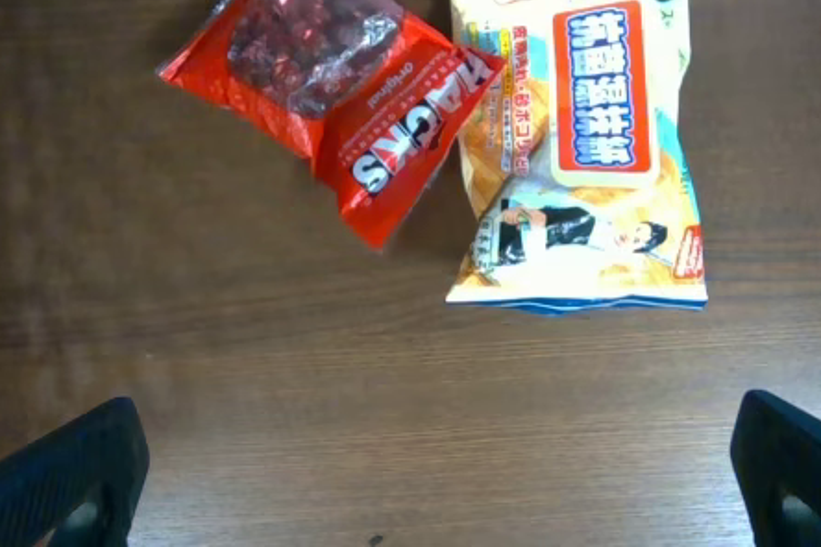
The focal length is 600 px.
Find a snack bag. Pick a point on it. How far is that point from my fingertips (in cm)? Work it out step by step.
Where the fingertips would meet: pixel (436, 428), depth ≈ 9.5 cm
Snack bag: pixel (313, 56), depth ≈ 29.9 cm
Ahead = object depth - fingertip depth = 29.9 - 9.5 = 20.4 cm
Right of the fingertips ≈ -6.3 cm
Down from the fingertips ≈ -11.3 cm
Distance = √(ahead² + right² + down²) = √(20.4² + (-6.3)² + (-11.3)²) = 24.2 cm
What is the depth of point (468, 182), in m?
0.305
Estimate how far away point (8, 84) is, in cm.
33.8
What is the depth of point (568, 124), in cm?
29.4
